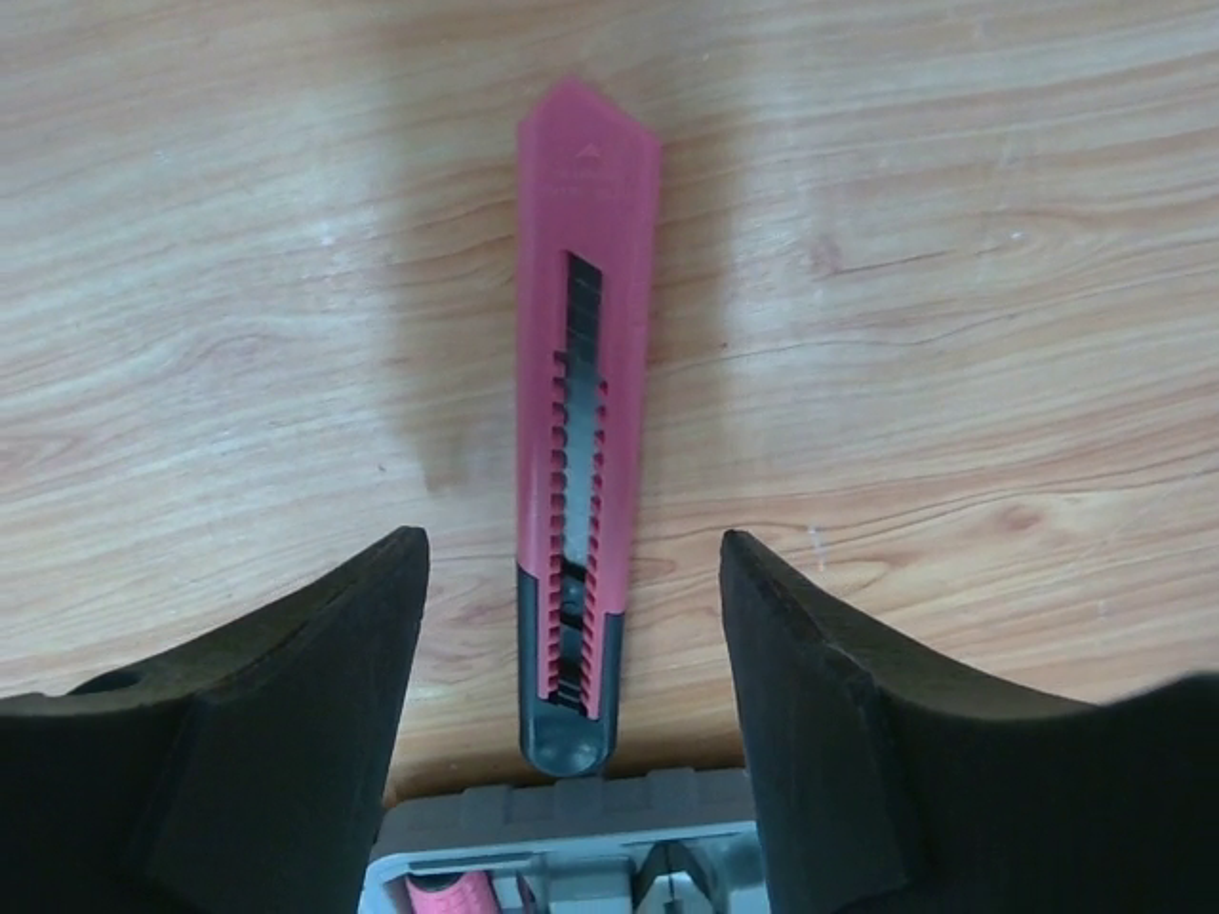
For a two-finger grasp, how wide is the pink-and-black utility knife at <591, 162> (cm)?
2.3 centimeters
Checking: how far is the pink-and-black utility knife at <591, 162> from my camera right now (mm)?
114 millimeters
